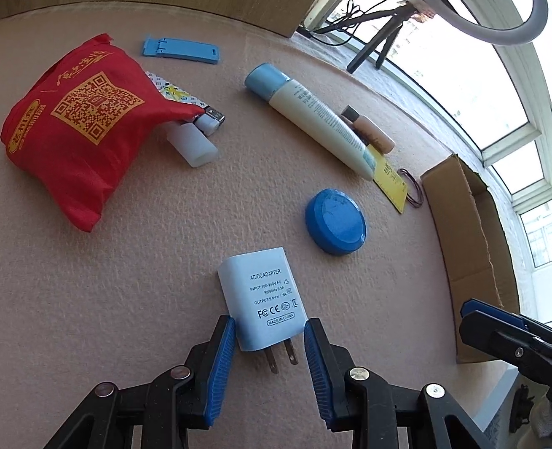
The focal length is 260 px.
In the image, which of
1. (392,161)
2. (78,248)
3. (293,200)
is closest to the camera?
(78,248)

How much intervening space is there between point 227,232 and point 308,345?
79 millimetres

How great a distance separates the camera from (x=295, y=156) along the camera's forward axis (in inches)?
8.12

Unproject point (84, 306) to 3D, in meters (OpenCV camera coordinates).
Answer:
(-0.093, 0.037, 0.096)

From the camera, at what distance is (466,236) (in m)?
0.241

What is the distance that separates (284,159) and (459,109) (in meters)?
0.815

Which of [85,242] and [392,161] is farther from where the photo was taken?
[392,161]

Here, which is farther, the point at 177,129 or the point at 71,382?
the point at 177,129

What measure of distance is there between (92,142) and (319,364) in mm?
136

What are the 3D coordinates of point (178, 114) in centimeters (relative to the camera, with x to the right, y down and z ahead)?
(-5.4, -6.3, 12.9)

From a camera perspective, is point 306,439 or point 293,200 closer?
point 306,439

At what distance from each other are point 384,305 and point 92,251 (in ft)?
0.673

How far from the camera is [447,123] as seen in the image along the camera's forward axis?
64.8 cm

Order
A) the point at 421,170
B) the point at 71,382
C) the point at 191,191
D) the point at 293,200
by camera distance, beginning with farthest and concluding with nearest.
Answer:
the point at 421,170 > the point at 293,200 > the point at 191,191 > the point at 71,382

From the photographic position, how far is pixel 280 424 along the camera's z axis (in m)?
0.114

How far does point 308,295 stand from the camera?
158 mm

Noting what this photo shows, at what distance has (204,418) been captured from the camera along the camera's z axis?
57mm

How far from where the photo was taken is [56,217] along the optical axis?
0.341 ft

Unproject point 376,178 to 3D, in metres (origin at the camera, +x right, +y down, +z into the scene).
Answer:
(0.103, -0.050, 0.252)

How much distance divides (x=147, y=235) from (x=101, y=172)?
4.3cm

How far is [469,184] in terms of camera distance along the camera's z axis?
0.330 m

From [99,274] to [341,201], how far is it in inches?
6.49

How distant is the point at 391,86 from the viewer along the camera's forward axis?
1.562ft
